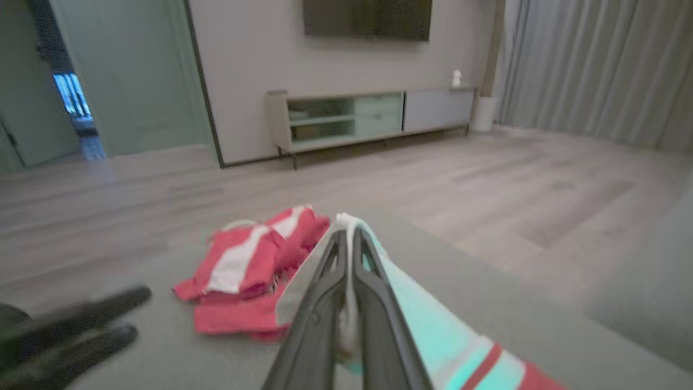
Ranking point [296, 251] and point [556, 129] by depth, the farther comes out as point [556, 129].
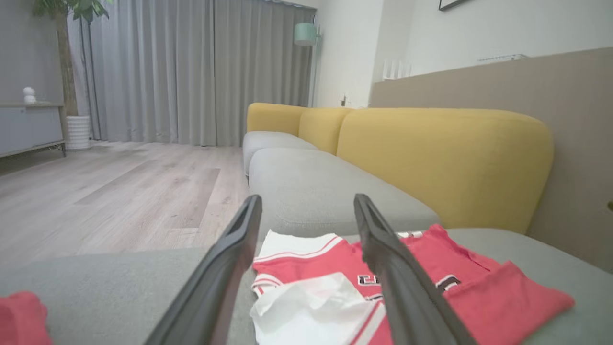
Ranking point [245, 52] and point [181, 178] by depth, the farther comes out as point [245, 52].
